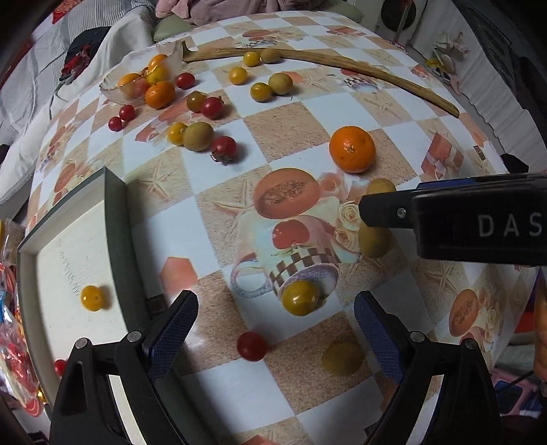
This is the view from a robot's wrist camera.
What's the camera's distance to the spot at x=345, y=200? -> Roughly 16.0 cm.
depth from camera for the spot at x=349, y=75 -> Roughly 21.2 cm.
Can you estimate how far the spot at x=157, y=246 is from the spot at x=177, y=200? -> Roughly 4.1 cm.
